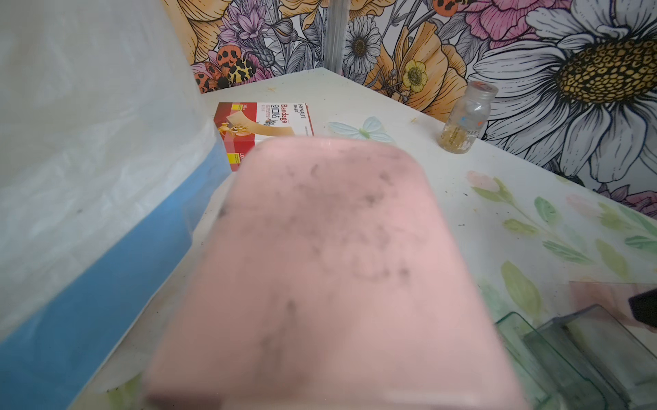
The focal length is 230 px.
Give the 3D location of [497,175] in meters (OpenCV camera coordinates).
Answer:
(0.271, -0.033, 0.354)

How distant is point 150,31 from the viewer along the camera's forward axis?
0.090m

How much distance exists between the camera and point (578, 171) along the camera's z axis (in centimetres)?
39.3

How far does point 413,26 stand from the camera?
1.584ft

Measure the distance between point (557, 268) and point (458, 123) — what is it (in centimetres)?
21.5

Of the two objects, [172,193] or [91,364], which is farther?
[172,193]

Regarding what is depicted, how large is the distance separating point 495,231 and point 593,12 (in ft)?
1.064

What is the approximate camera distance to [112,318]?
7.9 centimetres

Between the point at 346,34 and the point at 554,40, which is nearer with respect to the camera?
the point at 554,40

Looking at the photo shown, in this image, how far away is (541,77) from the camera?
1.242ft

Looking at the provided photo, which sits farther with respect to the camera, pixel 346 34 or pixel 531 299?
pixel 346 34

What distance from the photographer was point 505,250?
0.847 ft

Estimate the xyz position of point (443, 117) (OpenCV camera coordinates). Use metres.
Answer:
(0.273, -0.170, 0.513)

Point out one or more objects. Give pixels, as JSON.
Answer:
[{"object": "pink sharpener", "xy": [330, 270]}]

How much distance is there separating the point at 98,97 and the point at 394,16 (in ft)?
1.947

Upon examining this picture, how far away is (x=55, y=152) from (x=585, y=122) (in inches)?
23.07

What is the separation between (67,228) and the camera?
7.0 centimetres

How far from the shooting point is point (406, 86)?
0.546 meters
